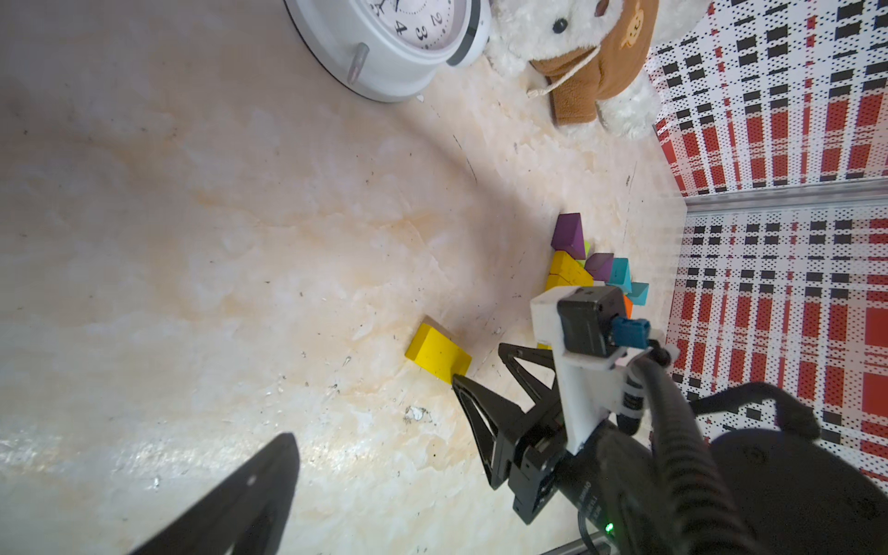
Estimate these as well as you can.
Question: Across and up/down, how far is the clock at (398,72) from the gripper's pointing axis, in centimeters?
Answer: left 3.2 cm, up 10.6 cm

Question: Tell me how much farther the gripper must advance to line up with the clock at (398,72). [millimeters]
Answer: 170 mm

